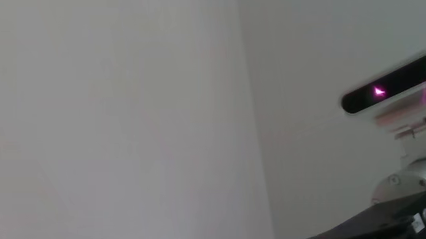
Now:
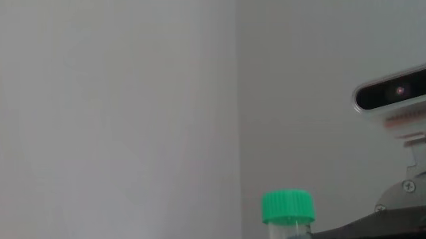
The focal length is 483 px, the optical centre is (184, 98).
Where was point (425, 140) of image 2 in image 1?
[411, 131]
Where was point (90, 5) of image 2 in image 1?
[94, 35]
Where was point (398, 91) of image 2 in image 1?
[376, 93]
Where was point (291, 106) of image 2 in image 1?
[304, 104]
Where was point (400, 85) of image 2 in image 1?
[376, 87]
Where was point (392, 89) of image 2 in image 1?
[370, 92]
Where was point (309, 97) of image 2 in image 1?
[320, 93]
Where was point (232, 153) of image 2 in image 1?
[252, 158]
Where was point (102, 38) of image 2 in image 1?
[110, 65]
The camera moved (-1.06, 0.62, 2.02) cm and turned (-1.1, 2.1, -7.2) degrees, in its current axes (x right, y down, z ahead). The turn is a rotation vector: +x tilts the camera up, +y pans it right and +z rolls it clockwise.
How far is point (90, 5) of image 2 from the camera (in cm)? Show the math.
Match in image 1: (94, 35)
Lens distortion: small
Without the rotation = (94, 35) rotated by (1.1, -2.1, 7.2) degrees = (85, 13)
Shift in y = 13 - 5 = 8 px, too small to triangulate
Depth by eye: about 58.9 cm
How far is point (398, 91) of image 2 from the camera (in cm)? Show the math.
Match in image 1: (376, 93)
Lens distortion: small
Without the rotation = (376, 93) rotated by (1.1, -2.1, 7.2) degrees = (356, 107)
Shift in x = 356 - 398 = -42 px
Pixels from centre = 356 - 184 = 172 px
Depth = (focal length * move right - pixels from centre * move ahead) / shift = (483 * (-1.06) - 172 * 2.02) / (-42) = (-511.98 - 347.44) / (-42) = -859.42 / (-42) = 20.5 cm
